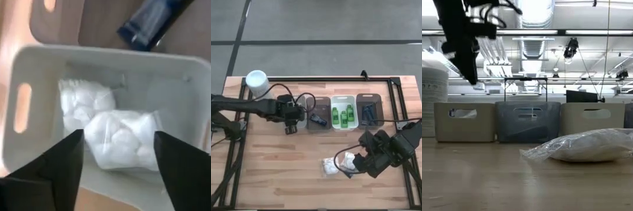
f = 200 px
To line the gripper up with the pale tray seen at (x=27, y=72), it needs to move 9.1 cm to the left.
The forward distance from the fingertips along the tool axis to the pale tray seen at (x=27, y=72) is 11.6 cm.
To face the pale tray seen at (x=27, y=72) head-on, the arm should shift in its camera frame up.
